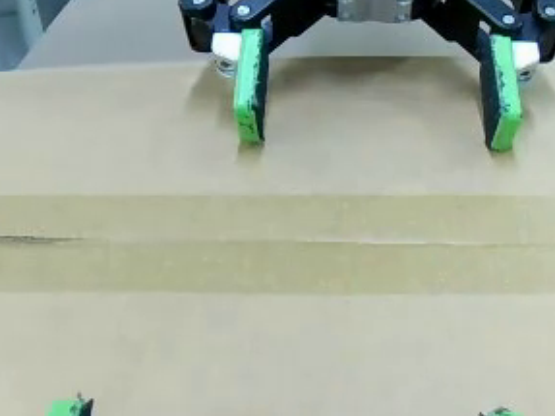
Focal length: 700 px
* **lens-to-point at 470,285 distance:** 198 mm
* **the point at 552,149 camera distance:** 245 mm
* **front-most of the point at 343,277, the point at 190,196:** the point at 343,277
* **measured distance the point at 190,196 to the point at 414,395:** 108 mm
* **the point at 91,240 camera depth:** 225 mm
